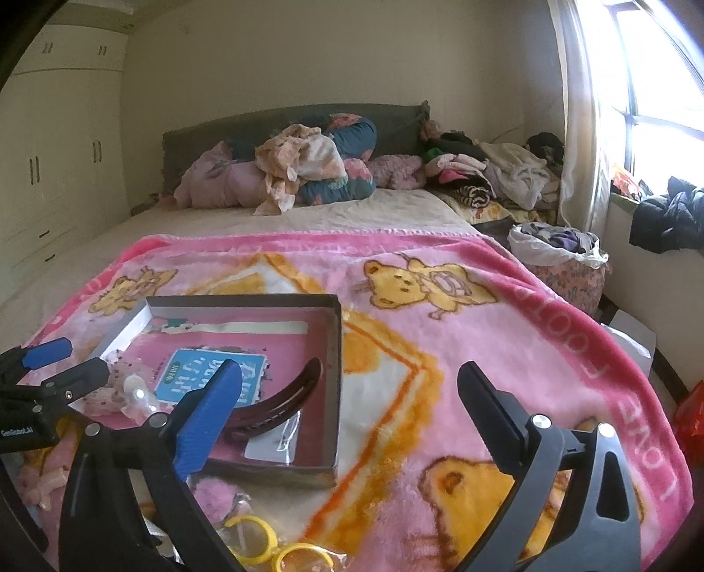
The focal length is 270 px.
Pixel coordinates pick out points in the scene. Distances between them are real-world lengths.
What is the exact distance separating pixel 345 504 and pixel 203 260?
525 mm

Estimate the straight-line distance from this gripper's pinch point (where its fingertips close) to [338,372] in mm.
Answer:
103

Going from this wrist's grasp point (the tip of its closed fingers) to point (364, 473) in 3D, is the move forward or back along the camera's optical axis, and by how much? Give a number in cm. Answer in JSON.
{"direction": "forward", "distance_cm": 3.8}

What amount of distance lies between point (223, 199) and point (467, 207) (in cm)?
123.2

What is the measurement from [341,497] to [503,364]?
0.215 m

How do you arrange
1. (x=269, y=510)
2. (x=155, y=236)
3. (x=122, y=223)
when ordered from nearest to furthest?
1. (x=269, y=510)
2. (x=155, y=236)
3. (x=122, y=223)

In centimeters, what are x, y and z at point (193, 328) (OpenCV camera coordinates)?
(-21.3, 5.5, 32.2)

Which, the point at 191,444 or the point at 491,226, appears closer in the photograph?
the point at 191,444

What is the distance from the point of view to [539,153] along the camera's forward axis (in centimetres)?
131.7

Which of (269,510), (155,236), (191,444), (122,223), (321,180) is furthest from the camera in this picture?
(122,223)

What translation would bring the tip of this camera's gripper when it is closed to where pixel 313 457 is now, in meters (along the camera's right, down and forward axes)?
(-0.029, 0.095, 0.050)

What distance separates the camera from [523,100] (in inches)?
59.71

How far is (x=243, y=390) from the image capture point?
0.236 m

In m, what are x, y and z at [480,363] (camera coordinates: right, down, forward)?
(0.142, 0.081, 0.261)

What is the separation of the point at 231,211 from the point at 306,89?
133.6 centimetres

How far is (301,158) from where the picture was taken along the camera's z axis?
101.5cm

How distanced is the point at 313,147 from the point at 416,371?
3.380 feet

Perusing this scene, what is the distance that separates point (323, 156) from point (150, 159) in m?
2.073

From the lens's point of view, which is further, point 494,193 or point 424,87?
point 424,87

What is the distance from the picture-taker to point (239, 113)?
5.654ft

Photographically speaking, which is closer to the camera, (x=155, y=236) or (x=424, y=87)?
(x=155, y=236)

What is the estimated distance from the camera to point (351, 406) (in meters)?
0.226

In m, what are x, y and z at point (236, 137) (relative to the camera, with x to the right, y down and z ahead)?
(-0.841, -1.126, 1.655)

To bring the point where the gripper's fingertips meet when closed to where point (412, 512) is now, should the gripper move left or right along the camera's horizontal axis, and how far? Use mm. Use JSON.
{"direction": "right", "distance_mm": 41}

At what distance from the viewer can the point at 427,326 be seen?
324 mm

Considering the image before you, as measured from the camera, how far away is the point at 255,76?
157.7cm

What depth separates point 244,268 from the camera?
48.7cm
